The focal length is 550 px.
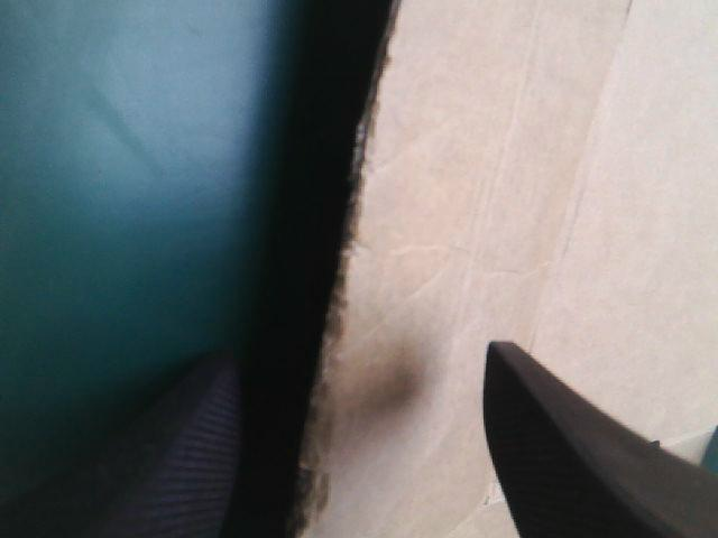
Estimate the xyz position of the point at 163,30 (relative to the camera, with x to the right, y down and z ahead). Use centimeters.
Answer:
(-3.5, -3.8, 10.1)

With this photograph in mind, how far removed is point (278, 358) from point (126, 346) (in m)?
0.04

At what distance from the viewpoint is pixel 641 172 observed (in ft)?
0.67

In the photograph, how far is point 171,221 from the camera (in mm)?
110

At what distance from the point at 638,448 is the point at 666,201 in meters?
0.17

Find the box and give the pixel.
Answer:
(505,168)

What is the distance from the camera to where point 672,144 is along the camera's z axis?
0.21 metres

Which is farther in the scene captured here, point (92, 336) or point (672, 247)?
point (672, 247)

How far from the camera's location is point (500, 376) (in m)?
0.11

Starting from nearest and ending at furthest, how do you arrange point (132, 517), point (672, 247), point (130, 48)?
point (132, 517) → point (130, 48) → point (672, 247)

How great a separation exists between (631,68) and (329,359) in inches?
5.69

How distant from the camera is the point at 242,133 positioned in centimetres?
11.5

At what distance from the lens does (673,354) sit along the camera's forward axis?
0.26 m

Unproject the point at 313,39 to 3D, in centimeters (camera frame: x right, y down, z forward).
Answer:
(-0.9, -4.2, 11.6)

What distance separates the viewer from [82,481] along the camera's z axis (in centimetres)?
7.2

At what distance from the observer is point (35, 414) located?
0.10 metres

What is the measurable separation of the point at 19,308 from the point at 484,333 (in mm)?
116
